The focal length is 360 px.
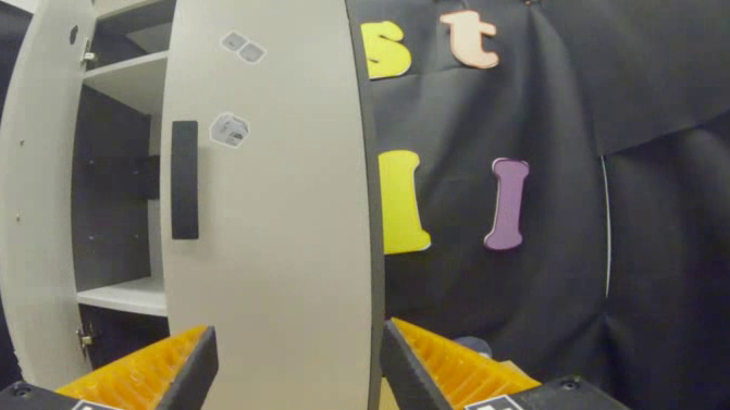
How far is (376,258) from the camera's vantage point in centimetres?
43.6

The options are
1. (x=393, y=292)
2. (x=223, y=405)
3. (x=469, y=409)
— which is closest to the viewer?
(x=469, y=409)

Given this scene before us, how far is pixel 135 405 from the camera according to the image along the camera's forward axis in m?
0.072

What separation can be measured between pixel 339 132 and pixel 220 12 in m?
0.263

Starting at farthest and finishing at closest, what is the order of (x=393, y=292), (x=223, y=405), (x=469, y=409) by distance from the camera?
(x=393, y=292) → (x=223, y=405) → (x=469, y=409)

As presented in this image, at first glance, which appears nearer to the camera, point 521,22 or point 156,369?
point 156,369

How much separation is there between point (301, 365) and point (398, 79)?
2.865 ft

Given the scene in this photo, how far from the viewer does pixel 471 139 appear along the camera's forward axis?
0.946 m

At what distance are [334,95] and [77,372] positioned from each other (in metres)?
0.657

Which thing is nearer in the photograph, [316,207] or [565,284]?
[316,207]

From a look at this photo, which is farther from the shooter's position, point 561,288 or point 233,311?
point 561,288

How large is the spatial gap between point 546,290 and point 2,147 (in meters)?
1.314

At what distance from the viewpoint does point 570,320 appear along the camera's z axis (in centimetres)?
96.1

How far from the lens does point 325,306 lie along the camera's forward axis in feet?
1.372

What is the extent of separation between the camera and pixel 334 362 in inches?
16.56

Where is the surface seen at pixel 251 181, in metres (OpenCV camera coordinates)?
(-0.136, -0.033, 0.405)

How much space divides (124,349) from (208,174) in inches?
20.20

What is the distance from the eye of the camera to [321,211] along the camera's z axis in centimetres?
41.9

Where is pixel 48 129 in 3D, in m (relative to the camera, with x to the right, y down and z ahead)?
(-0.462, -0.126, 0.350)

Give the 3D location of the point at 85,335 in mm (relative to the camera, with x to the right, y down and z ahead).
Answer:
(-469, 276, 428)

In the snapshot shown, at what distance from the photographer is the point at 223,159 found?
396 millimetres

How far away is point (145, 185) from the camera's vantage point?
0.686 m

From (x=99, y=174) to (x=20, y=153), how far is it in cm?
23.7
